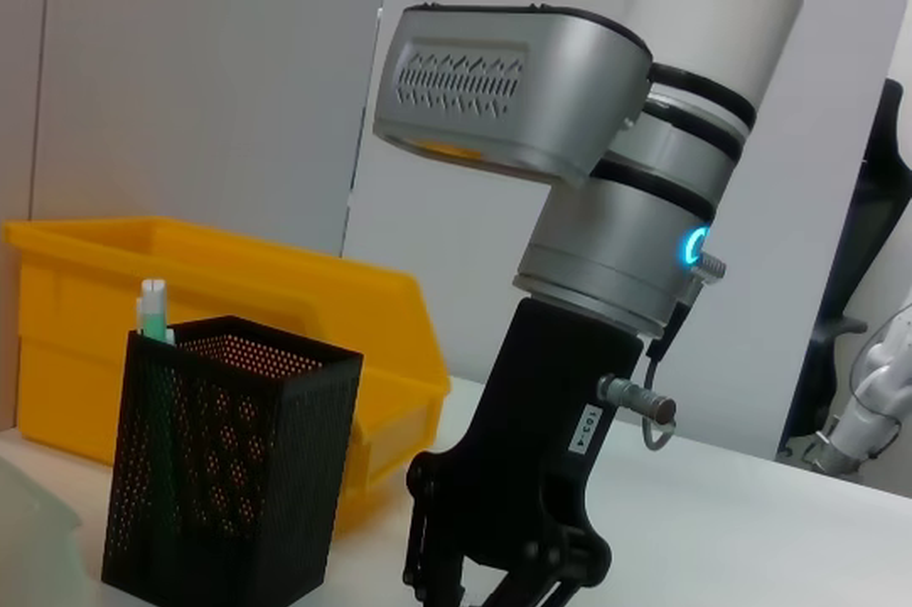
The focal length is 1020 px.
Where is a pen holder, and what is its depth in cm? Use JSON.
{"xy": [235, 412], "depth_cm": 38.8}
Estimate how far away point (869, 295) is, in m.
2.542
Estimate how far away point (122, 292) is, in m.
0.523
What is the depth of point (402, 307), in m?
0.600
